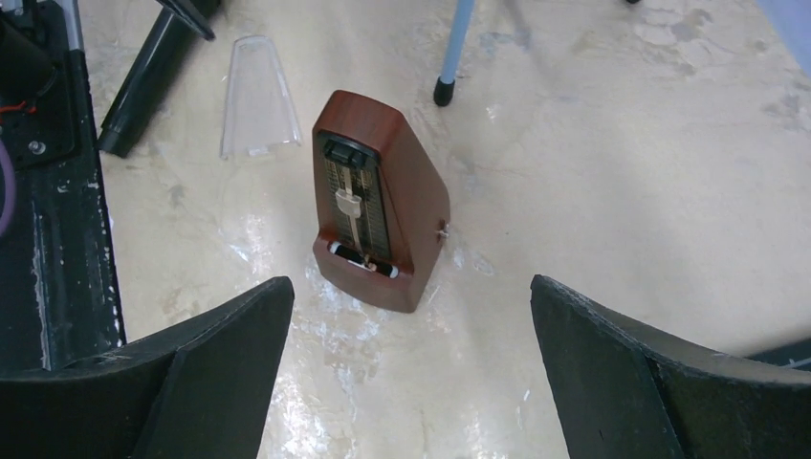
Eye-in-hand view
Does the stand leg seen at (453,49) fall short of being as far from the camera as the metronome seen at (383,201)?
No.

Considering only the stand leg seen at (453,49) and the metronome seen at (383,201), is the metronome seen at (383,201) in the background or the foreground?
The foreground.

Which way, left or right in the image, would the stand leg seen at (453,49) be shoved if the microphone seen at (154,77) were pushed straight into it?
Right.

